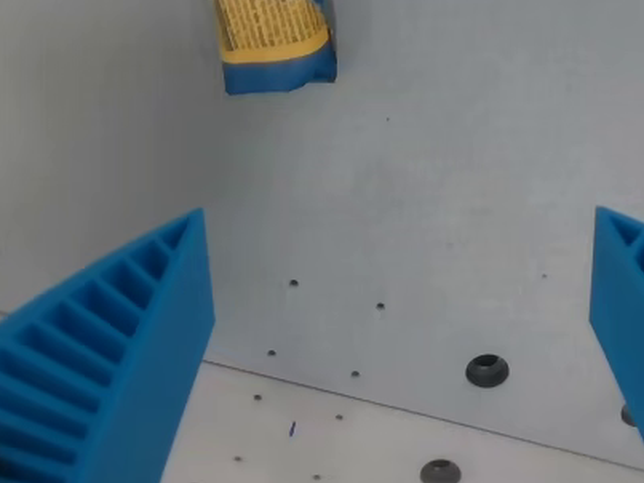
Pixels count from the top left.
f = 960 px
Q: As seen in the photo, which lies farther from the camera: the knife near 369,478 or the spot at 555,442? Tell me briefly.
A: I can't answer that: there isn't a knife in the photo.
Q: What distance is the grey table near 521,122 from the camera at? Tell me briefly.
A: Depth: 34.2cm.
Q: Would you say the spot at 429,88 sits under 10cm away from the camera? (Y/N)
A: N
